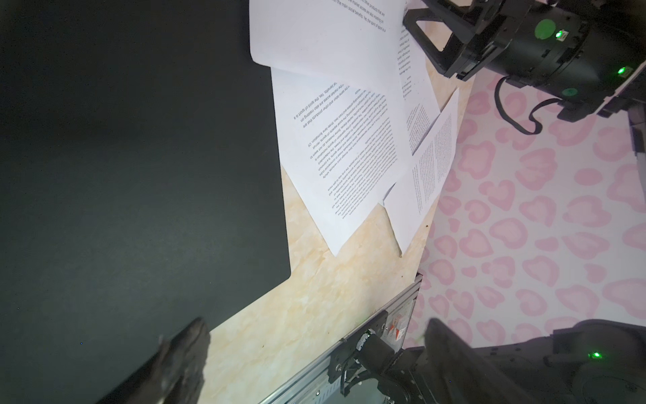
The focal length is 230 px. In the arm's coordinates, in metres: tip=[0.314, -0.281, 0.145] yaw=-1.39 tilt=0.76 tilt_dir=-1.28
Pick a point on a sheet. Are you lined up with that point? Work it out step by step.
Sheet: at (411, 197)
Where the gripper would land if lowered straight down: (198, 220)
Gap right in the image ≈ 0.401 m
Gap up in the image ≈ -0.087 m (as if seen from straight overhead; perspective puts the point's pixel above the landing spot)
Image right, in the arm's axes = (cos(yaw), sin(yaw)) = (cos(-1.39), sin(-1.39)) = (0.180, -0.984)
Image up, in the arm's axes = (-sin(yaw), cos(yaw)) = (0.984, 0.180)
Move = gap right × image right + gap up × image up = 0.401 × (0.180, -0.984) + (-0.087) × (0.984, 0.180) = (-0.013, -0.410) m
Target = tip + move = (0.314, -0.281) + (-0.013, -0.410) = (0.301, -0.691) m
Distance to move = √((-0.013)² + (-0.410)²) = 0.410 m
Lined up (within 0.02 m)? 0.410 ≥ 0.02, so no
